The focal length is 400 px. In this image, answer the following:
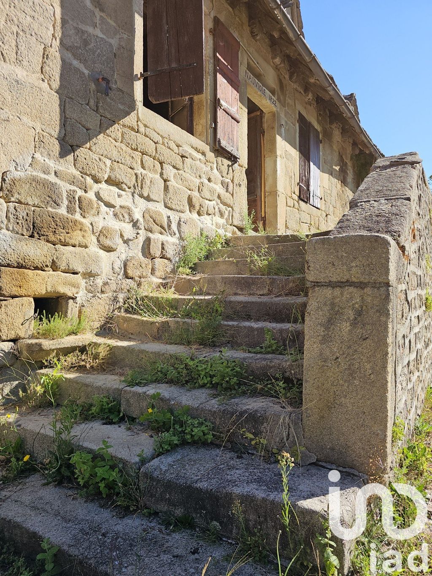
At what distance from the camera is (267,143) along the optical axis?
6633 mm

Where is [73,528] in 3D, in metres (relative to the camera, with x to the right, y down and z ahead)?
(-0.60, 1.01, 1.68)

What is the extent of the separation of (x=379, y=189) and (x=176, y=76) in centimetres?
248

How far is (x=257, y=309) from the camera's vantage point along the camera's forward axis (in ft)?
9.91

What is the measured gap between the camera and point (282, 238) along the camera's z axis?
4227 millimetres

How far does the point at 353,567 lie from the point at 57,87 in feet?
11.7

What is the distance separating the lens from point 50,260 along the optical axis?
307 cm

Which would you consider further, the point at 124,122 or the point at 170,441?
the point at 124,122

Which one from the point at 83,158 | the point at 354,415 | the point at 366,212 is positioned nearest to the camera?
the point at 354,415

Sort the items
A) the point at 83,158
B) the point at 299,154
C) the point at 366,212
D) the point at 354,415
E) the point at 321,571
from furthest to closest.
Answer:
1. the point at 299,154
2. the point at 83,158
3. the point at 366,212
4. the point at 354,415
5. the point at 321,571

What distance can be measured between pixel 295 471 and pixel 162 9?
4.46 metres

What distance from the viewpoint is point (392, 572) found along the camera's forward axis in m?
1.45

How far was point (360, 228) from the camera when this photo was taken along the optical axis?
197cm

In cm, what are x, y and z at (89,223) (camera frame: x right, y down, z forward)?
(-109, -56, 342)

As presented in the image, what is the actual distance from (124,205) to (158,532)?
284 centimetres

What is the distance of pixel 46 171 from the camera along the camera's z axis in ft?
10.0

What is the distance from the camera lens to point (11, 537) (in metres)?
1.76

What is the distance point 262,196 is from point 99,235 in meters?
3.81

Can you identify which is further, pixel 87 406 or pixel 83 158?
pixel 83 158

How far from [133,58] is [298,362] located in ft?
10.9

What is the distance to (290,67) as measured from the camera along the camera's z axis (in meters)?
6.90

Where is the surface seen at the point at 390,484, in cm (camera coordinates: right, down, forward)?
(79, 89, 180)

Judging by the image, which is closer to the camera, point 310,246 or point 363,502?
point 363,502
